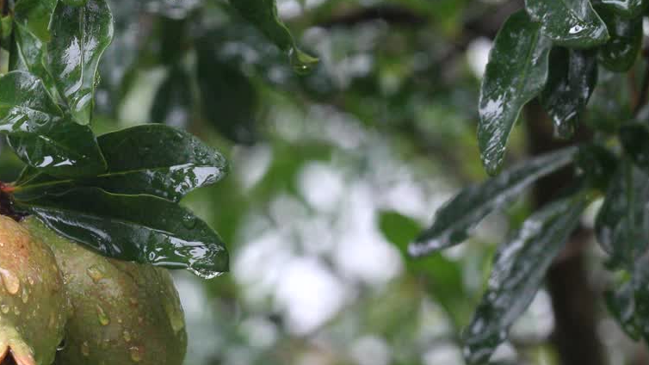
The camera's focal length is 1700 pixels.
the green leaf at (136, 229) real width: 0.8in
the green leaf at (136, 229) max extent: 2.4in
